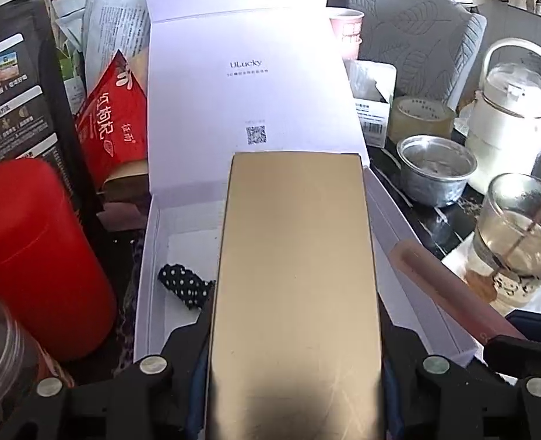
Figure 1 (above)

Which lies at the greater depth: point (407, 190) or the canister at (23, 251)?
In this photo, of point (407, 190) and the canister at (23, 251), the more distant one is point (407, 190).
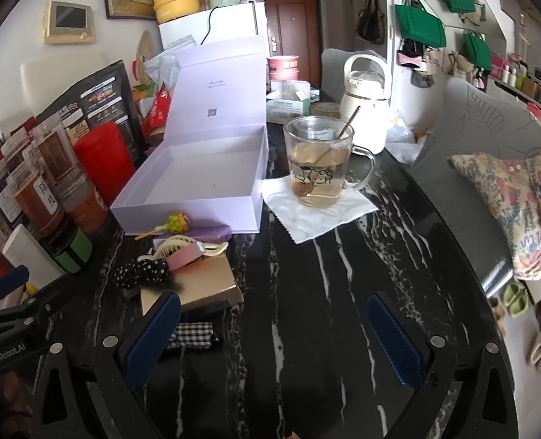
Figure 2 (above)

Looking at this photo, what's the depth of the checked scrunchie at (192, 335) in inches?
The depth of the checked scrunchie at (192, 335) is 6.9 inches.
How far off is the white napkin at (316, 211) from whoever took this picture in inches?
In this image, the depth of the white napkin at (316, 211) is roughly 11.9 inches.
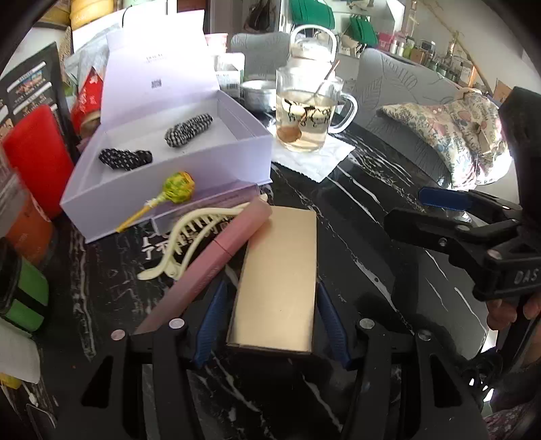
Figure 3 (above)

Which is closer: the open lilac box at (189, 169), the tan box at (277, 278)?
Between the open lilac box at (189, 169) and the tan box at (277, 278), the one that comes first in depth is the tan box.
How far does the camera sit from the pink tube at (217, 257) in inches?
From where the picture was taken, the pink tube at (217, 257) is about 4.9 inches away.
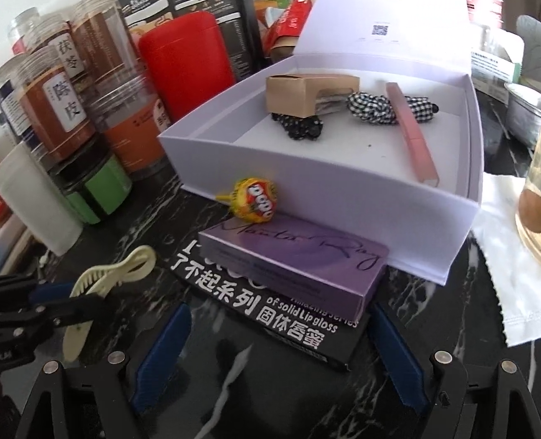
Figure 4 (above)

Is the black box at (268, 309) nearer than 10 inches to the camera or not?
Yes
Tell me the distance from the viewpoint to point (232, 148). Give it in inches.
The depth of point (232, 148) is 5.6 inches.
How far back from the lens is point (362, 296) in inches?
Measured from the camera, point (362, 296) is 3.5 inches away.
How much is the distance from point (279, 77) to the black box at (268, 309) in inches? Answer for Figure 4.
The Euclidean distance from point (279, 77) to the black box at (268, 309) measures 7.4 inches.
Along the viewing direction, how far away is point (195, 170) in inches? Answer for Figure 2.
Point (195, 170) sits 16.2 inches from the camera.
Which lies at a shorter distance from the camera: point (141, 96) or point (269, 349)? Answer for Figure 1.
Looking at point (141, 96) and point (269, 349), the camera sits closer to point (269, 349).
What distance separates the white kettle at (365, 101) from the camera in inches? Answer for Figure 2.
The camera sees the white kettle at (365, 101) at a depth of 12.8 inches.
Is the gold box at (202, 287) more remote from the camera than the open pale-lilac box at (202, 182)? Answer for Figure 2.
No
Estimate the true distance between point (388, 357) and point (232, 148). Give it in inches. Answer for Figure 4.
Between point (388, 357) and point (232, 148), the distance is 5.2 inches.
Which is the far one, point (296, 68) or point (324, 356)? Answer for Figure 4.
Of point (296, 68) and point (324, 356), the one with the larger depth is point (296, 68).
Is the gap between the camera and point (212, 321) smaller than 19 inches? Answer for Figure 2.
Yes
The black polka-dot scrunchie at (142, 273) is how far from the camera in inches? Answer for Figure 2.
The image puts the black polka-dot scrunchie at (142, 273) at a depth of 7.4 inches.
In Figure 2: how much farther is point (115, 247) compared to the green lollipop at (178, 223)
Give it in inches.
Point (115, 247) is farther from the camera than the green lollipop at (178, 223) by 1.7 inches.
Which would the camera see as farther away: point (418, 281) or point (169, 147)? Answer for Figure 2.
When point (418, 281) and point (169, 147) are compared by camera distance, the farther is point (169, 147).
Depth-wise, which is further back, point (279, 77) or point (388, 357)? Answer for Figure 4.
Between point (388, 357) and point (279, 77), the one that lies farther from the camera is point (279, 77).
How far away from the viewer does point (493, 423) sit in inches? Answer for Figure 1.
Point (493, 423) appears at a camera distance of 2.4 inches.
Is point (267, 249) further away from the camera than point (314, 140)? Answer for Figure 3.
No
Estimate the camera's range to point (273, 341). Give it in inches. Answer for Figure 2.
Along the camera's viewing axis, point (273, 341) is 7.4 inches out.
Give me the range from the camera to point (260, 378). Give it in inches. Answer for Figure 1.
Point (260, 378) is at a depth of 3.2 inches.
